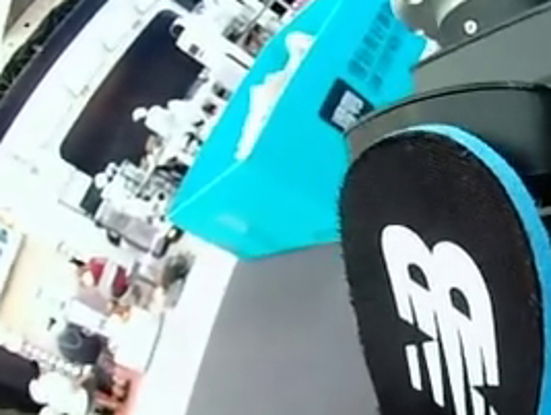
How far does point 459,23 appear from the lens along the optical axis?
0.460ft

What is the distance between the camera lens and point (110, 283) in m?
4.540

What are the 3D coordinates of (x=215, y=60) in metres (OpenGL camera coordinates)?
(-0.851, 1.840, -5.350)

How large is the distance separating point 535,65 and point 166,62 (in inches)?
258.56

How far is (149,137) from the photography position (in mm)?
5778

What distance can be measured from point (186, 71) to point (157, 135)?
1.254 metres

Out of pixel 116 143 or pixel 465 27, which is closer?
pixel 465 27

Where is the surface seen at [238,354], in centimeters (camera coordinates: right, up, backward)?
(-5.3, -18.0, -53.2)

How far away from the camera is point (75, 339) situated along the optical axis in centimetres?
415.4

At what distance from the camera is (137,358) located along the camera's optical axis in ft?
13.393

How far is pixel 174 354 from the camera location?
11.575 ft

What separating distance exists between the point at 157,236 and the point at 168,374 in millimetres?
2250

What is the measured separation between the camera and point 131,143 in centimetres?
576.0

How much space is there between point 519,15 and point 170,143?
5064 mm

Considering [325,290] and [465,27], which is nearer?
[465,27]

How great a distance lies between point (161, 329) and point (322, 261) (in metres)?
4.097

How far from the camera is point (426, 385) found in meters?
0.100

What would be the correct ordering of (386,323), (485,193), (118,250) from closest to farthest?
(485,193) → (386,323) → (118,250)

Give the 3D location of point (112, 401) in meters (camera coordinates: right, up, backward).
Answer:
(-1.884, -1.914, -4.149)

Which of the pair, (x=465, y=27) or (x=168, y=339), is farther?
(x=168, y=339)

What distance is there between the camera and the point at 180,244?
4.998m

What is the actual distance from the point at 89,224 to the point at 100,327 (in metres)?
1.720

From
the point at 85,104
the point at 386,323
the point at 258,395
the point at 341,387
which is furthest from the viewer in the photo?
the point at 85,104
